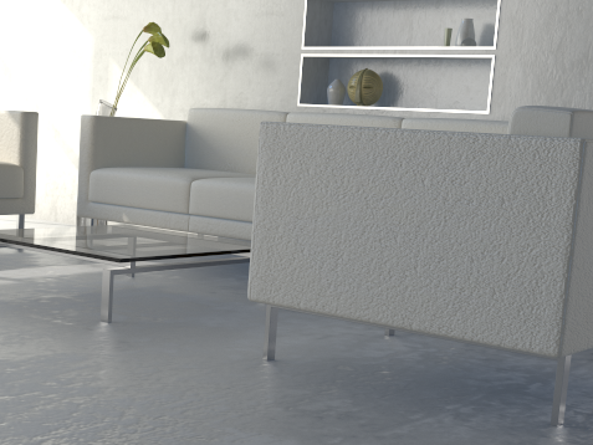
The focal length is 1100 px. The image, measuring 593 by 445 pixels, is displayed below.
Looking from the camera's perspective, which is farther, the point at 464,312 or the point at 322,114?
the point at 322,114

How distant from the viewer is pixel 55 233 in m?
3.66

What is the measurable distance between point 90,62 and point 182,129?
99cm

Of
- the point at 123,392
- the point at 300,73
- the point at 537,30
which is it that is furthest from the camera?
the point at 300,73

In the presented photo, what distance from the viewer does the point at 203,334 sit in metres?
3.05

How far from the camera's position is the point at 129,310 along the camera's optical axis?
3.36 m

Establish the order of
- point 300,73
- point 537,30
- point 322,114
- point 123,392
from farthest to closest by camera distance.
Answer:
1. point 300,73
2. point 322,114
3. point 537,30
4. point 123,392

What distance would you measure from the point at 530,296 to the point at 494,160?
0.94 ft

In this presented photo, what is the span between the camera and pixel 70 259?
4.48 metres

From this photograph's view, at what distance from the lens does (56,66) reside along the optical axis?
600cm

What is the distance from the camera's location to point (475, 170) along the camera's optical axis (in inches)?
92.8

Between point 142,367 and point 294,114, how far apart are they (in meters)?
2.39

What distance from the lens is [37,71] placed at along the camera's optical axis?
20.0 ft

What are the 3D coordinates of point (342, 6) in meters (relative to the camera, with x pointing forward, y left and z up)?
(5.18, -0.20, 0.98)

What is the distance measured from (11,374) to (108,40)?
11.8 ft

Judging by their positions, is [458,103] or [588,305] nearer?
[588,305]

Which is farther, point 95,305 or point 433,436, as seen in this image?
point 95,305

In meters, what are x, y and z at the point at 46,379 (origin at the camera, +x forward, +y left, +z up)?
(2.38, 0.55, -0.35)

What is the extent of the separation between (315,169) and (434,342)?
0.85 m

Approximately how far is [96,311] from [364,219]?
1123 mm

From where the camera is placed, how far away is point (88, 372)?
249 cm

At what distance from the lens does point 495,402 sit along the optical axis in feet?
8.26

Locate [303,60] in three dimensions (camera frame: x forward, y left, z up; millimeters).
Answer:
(5061, -28, 726)
